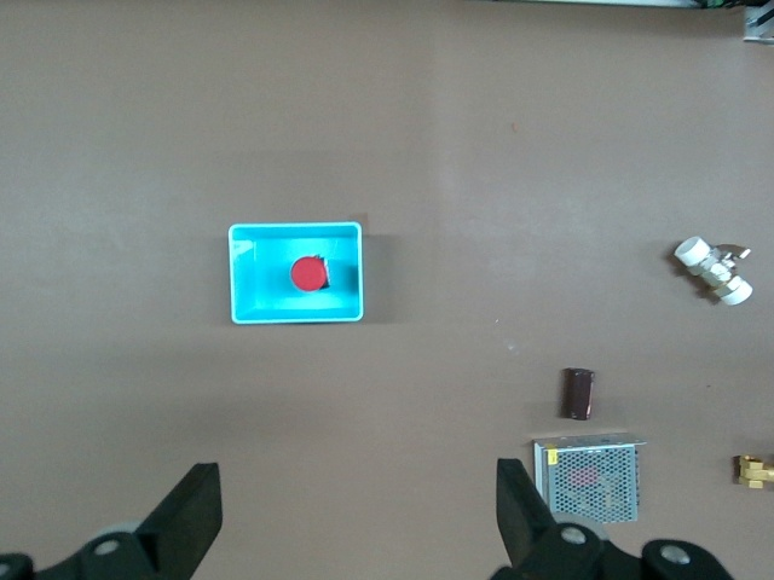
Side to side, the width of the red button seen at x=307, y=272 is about 3.9 cm.
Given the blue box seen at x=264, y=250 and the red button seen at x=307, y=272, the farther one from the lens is the blue box.
